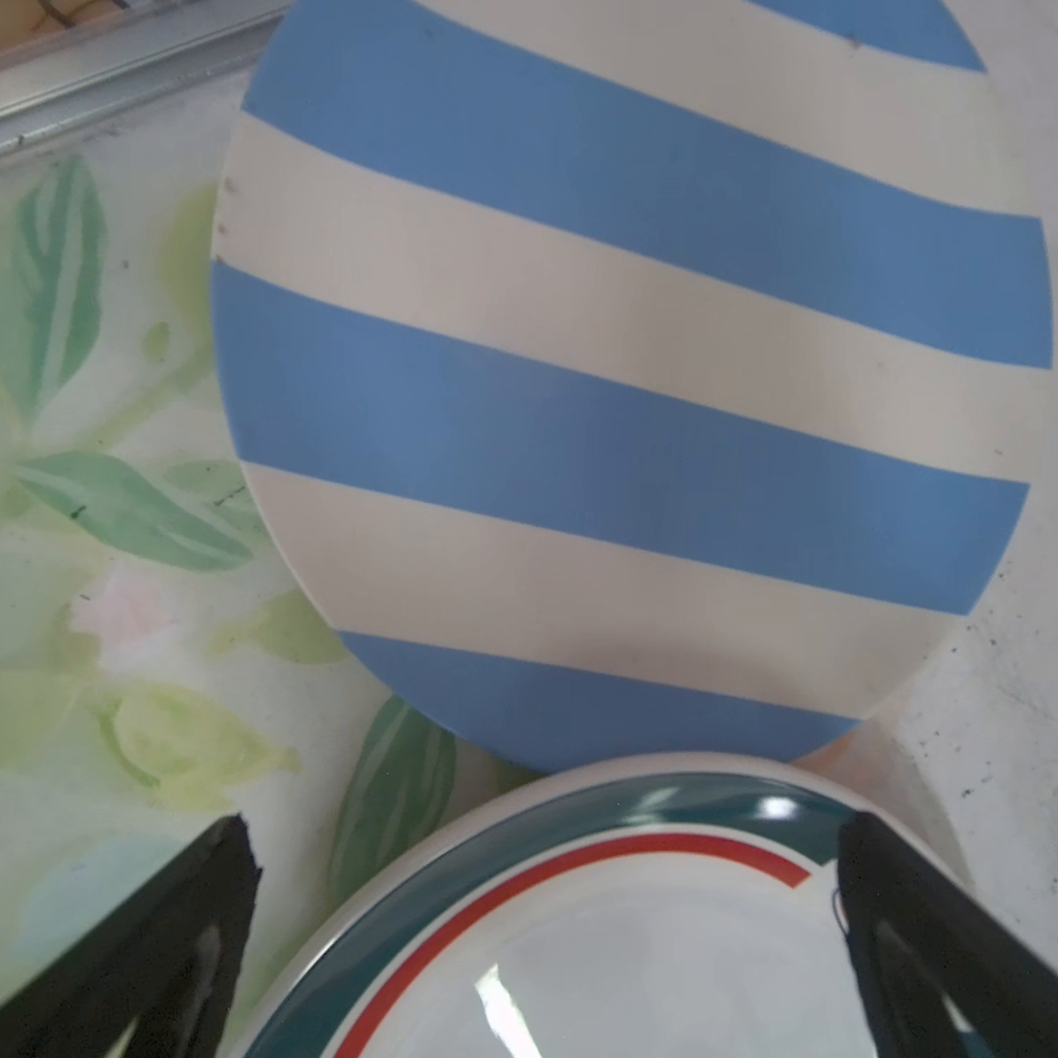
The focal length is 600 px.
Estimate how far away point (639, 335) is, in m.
0.14
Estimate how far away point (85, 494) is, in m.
0.12
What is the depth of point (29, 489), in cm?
12.3
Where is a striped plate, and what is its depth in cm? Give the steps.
Position in the image: (622, 371)
Endpoints: (222, 384), (1048, 384)
Size in pixels = 1048 - 222 = 826 px
Actual size ≈ 20.0 cm
Depth = focal length × actual size / size in pixels = 600 × 20.0 / 826 = 14.5 cm
